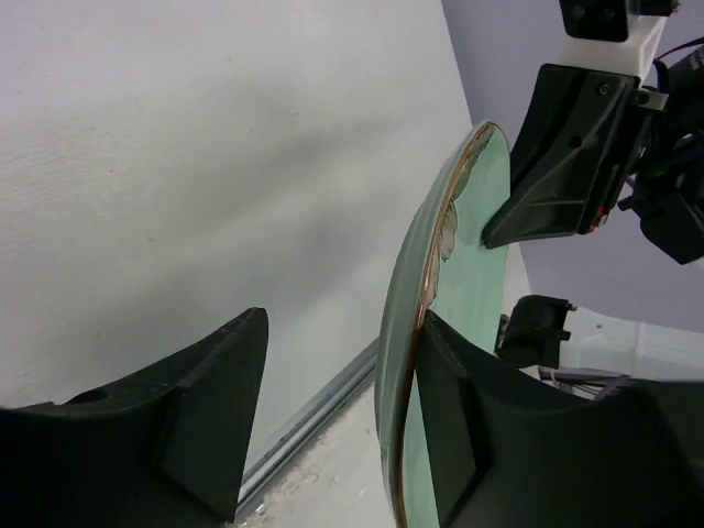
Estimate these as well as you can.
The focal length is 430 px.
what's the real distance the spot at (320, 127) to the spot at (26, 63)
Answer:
The straight-line distance between the spot at (320, 127) and the spot at (26, 63) is 10.3 inches.
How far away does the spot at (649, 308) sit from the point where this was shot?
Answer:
The spot at (649, 308) has a depth from the camera of 29.2 inches.
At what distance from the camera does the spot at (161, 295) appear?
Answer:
Looking through the camera, the spot at (161, 295) is about 13.1 inches away.
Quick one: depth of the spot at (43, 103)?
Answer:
The camera sees the spot at (43, 103) at a depth of 11.0 inches.
